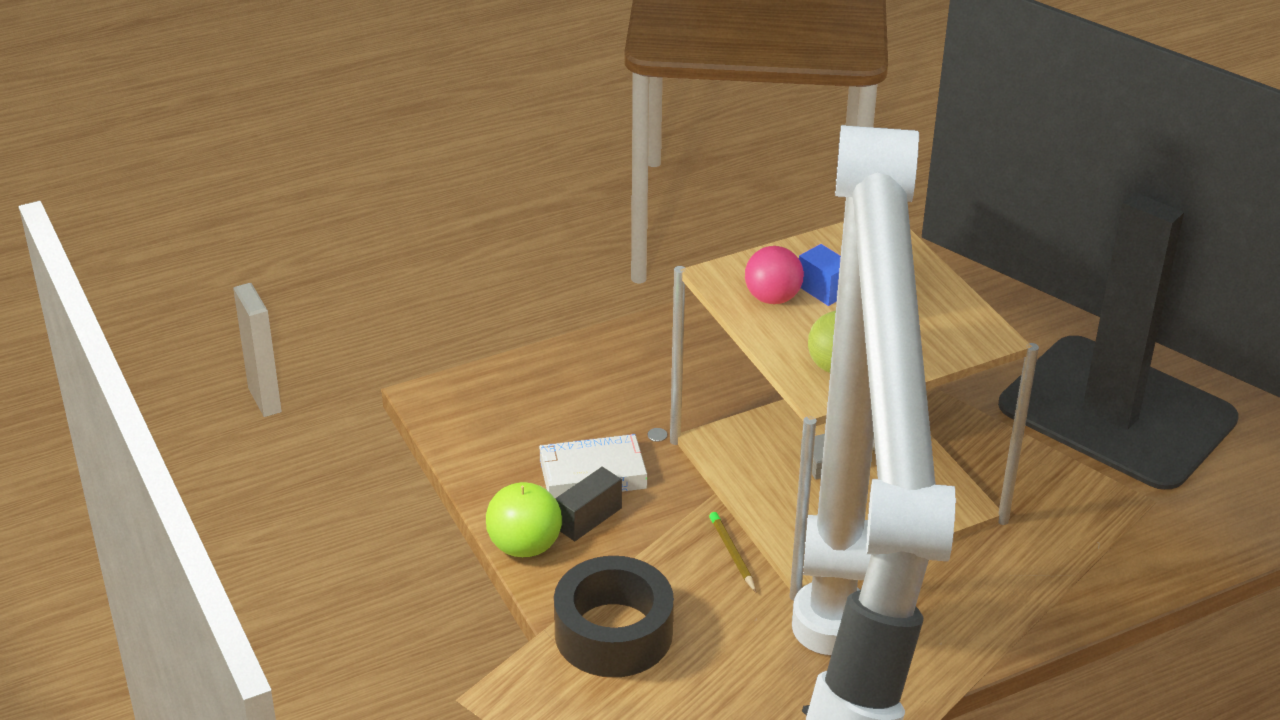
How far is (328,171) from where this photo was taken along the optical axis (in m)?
3.855

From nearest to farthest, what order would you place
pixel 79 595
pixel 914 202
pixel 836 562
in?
pixel 836 562
pixel 79 595
pixel 914 202

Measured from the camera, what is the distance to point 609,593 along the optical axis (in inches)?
75.68

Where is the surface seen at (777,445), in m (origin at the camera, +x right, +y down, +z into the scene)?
(0.145, 0.090, 2.101)

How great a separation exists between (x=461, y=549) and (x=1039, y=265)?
1223 mm

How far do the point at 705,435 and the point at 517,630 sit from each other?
2.958 ft

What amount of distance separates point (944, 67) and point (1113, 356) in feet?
1.152

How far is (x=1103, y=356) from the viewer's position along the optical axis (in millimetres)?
2096

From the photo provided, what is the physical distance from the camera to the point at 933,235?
7.235 feet

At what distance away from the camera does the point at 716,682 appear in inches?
73.04

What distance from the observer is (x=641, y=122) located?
132.63 inches

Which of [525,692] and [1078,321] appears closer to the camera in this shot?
[525,692]

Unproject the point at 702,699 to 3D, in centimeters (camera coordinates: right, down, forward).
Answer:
(5.8, 31.4, 183.9)

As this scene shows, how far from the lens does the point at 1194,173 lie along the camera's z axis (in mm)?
1942

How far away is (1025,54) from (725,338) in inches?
18.89

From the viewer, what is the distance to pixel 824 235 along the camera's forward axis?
2024 mm

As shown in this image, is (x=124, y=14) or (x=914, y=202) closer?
(x=914, y=202)
